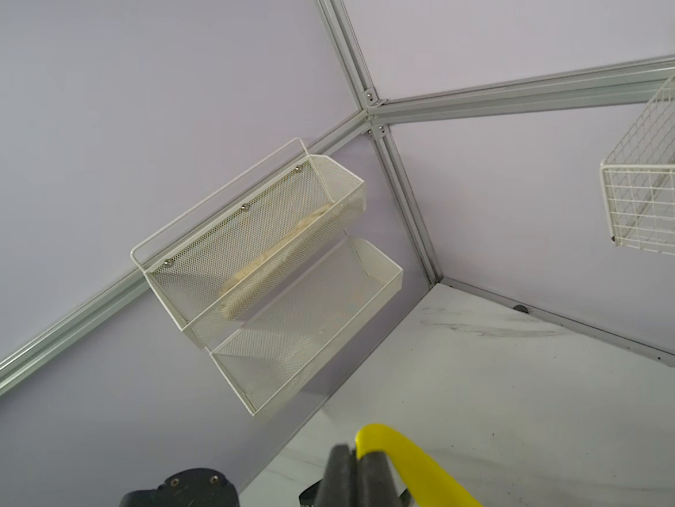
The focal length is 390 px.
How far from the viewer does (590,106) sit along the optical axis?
1.456ft

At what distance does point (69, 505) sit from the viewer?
596 millimetres

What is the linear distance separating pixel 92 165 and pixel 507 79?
574 millimetres

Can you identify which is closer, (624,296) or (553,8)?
(553,8)

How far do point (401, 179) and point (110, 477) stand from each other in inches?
27.74

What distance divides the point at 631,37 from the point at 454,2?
21.8 centimetres

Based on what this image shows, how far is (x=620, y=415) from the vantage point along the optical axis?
51.6cm

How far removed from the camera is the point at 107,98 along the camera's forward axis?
53.4 cm

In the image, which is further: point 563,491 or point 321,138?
point 321,138

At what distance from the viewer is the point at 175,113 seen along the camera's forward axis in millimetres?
582

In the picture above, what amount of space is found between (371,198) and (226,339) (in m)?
0.38

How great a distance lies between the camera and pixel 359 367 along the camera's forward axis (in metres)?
0.81

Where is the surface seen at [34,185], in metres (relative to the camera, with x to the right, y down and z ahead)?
(-0.387, -0.082, 0.511)

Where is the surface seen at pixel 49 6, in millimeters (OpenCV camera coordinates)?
(-354, -284, 485)

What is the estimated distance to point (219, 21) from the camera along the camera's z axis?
1.937ft

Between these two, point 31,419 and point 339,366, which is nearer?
point 31,419

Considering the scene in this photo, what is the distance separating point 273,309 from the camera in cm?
70.1
